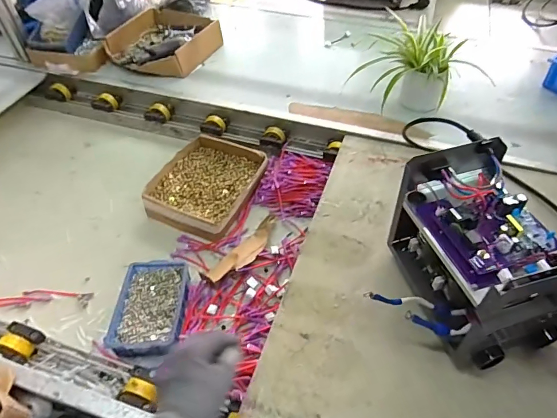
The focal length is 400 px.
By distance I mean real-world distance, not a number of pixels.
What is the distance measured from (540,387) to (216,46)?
3.373 feet

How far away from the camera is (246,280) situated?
2.337ft

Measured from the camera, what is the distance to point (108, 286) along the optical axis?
2.407ft

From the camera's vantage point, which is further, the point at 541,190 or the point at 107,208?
the point at 107,208

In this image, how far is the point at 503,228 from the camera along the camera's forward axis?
18.39 inches

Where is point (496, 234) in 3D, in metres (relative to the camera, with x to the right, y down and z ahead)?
(0.267, 0.031, 0.474)

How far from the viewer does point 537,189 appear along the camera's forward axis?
0.70 m

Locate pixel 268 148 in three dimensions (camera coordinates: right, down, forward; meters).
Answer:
(-0.021, -0.135, 0.877)

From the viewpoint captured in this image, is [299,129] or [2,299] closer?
[2,299]

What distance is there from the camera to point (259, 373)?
0.54 m

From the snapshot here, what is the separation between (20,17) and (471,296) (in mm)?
1189

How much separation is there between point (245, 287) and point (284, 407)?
22.9 cm

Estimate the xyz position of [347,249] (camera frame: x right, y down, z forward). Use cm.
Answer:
(11.5, 6.6, 65.9)

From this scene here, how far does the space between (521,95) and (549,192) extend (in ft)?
1.16

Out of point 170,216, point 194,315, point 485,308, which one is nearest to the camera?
point 485,308

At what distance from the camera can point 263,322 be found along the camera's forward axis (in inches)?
26.06

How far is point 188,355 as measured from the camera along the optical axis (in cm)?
45.3

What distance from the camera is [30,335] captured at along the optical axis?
2.031 feet

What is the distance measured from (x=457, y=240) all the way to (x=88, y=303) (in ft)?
1.97

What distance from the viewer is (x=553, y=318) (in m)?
0.48

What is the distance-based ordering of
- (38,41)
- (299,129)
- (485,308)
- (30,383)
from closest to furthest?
(485,308), (30,383), (299,129), (38,41)

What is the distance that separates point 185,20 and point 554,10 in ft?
4.07

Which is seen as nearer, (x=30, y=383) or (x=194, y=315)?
(x=30, y=383)
